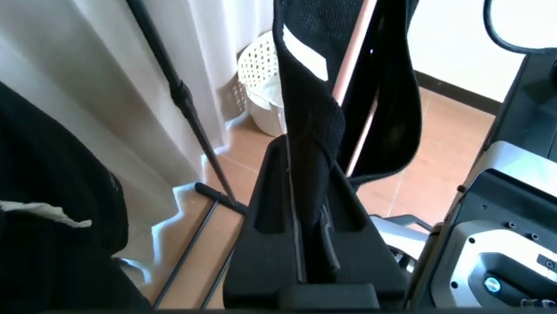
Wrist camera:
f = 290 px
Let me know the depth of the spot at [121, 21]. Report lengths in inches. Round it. 23 in or so.
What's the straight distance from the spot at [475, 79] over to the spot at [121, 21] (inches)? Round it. I'd say 58 in.
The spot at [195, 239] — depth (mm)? It's roughly 1235 mm from the lens.
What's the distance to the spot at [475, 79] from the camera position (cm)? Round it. Roughly 137 cm.
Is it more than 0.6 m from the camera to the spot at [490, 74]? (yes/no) yes
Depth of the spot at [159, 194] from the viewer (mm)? About 1112 mm.
